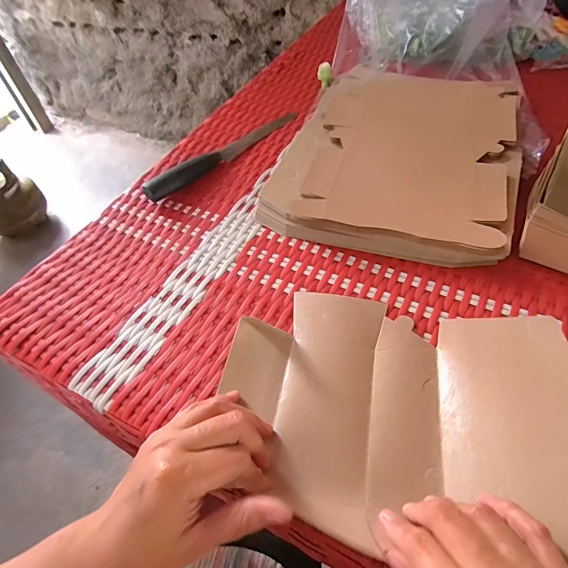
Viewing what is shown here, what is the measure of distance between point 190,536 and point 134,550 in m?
0.030

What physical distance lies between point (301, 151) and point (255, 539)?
0.514 metres

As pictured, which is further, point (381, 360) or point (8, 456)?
point (8, 456)

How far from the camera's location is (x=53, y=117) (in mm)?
2265

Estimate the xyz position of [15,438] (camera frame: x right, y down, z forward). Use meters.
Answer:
(-0.746, 0.429, 1.082)

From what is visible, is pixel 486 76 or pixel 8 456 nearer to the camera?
pixel 486 76

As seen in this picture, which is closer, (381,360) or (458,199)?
(381,360)

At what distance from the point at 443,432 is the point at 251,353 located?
0.511 feet

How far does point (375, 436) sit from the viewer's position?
0.282 metres

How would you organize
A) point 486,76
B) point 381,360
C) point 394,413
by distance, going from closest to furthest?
1. point 394,413
2. point 381,360
3. point 486,76

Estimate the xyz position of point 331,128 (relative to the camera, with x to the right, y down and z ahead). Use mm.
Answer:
(60, -196, 492)

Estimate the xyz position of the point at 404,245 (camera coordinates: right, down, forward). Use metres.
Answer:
(0.115, -0.037, 0.373)

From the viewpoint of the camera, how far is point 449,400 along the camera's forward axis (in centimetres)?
29.0

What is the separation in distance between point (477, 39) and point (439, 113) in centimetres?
19.6

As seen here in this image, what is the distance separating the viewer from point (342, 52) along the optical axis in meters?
0.592

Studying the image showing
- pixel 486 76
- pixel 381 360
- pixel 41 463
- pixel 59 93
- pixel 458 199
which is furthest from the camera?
pixel 59 93

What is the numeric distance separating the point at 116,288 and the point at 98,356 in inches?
3.00

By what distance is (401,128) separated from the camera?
473 millimetres

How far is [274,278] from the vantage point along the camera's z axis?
384 mm

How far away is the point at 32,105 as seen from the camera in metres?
2.167

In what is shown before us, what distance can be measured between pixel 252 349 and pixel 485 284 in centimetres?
22.0

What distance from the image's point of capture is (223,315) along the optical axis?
358mm

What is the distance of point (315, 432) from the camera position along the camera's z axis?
0.938 ft
